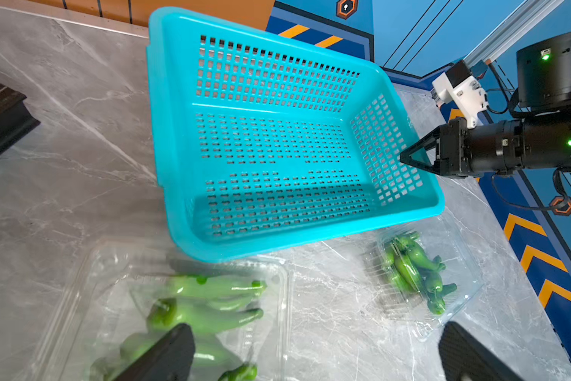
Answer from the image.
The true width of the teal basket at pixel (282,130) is 25.0 centimetres.
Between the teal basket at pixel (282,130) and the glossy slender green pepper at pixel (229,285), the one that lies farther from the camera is the teal basket.
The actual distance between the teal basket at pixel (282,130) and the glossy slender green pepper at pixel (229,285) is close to 23.2 centimetres.
